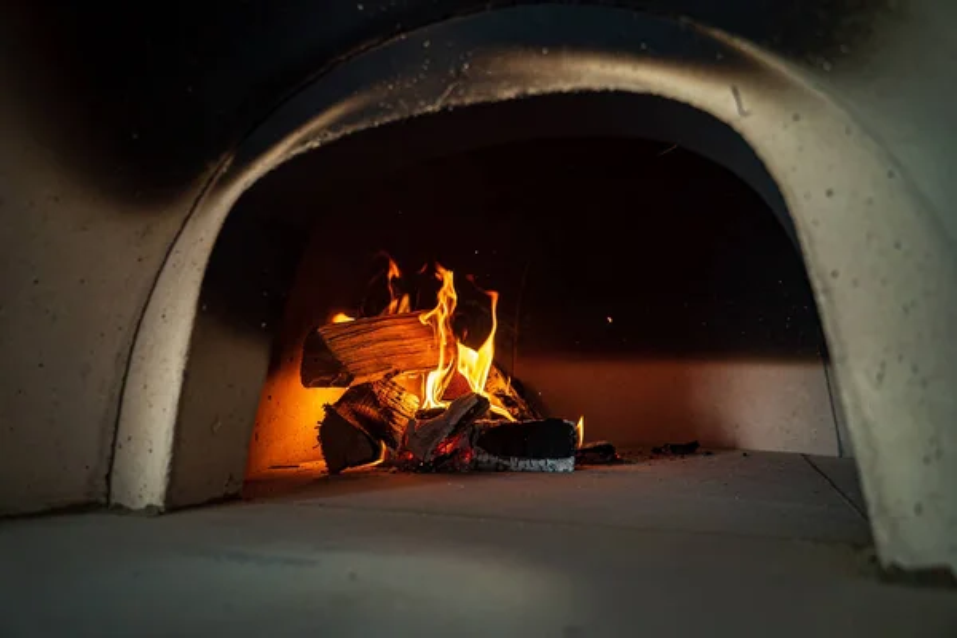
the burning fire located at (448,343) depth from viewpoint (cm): 127.4
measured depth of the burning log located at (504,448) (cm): 112.3
